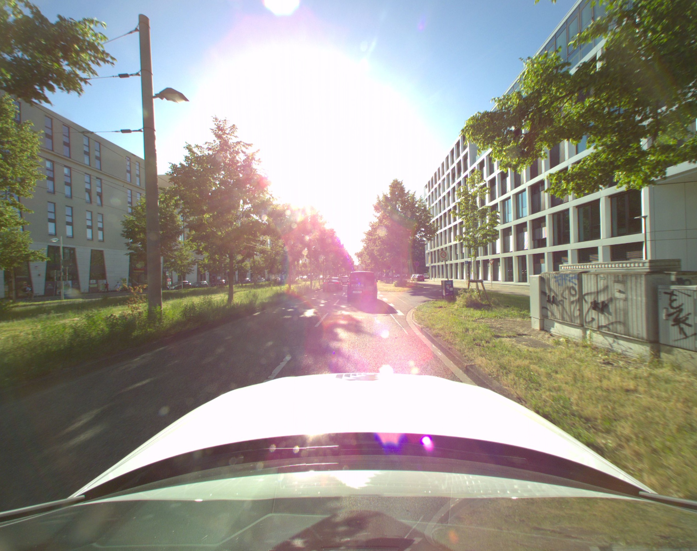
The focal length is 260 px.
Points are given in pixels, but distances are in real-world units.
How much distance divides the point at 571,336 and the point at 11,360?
32.6ft

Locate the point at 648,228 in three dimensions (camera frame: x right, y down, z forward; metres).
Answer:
(17.61, -2.67, 15.59)

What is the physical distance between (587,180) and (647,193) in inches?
704

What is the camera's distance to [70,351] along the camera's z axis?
438 cm

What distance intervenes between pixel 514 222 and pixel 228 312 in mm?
30635

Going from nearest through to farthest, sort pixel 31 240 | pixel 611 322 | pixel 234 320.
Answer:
pixel 611 322
pixel 234 320
pixel 31 240

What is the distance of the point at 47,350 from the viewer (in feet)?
14.7

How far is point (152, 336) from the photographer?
579cm

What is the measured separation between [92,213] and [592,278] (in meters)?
59.1

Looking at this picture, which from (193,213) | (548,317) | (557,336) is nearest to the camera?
(557,336)

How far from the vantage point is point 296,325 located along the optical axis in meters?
7.98

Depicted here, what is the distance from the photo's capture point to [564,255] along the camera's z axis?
22412 millimetres

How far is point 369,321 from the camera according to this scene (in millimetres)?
8682

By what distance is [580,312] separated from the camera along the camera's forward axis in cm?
533

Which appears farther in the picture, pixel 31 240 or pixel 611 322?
pixel 31 240

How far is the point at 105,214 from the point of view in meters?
43.2

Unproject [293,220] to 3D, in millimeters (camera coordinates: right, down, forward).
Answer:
(-4666, -4112, 20258)

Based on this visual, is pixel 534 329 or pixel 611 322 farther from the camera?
pixel 534 329

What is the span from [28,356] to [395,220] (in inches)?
1058

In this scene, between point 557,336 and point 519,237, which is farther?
point 519,237

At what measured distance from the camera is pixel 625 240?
1695 centimetres

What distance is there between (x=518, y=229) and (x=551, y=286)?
2716cm

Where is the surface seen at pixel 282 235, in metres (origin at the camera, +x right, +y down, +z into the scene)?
(-5.44, -2.93, 20.07)
